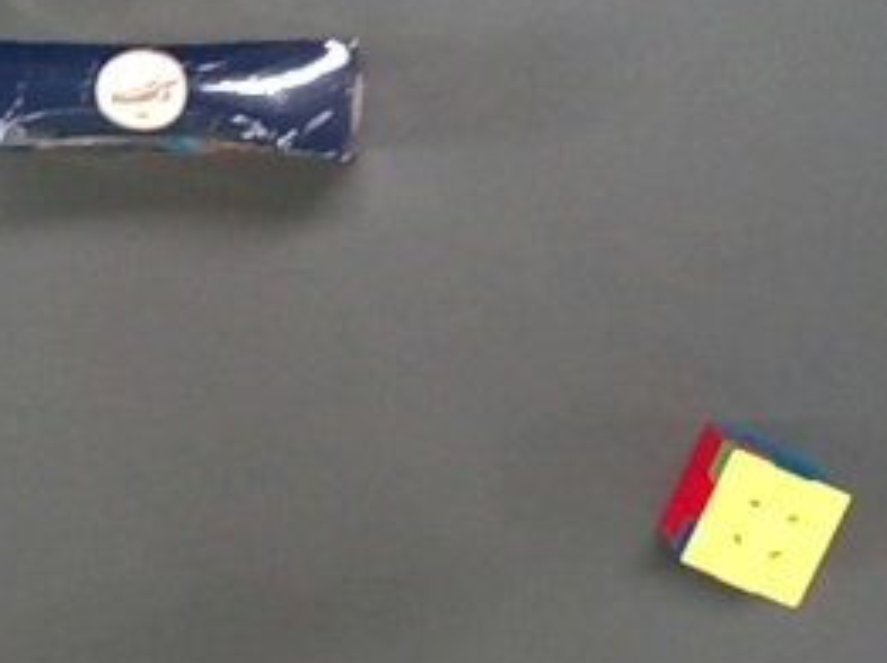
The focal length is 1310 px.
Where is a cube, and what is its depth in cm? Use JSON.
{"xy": [753, 519], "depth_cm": 56.6}
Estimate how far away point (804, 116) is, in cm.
59.2
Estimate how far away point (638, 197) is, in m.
0.600
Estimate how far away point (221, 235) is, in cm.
60.7
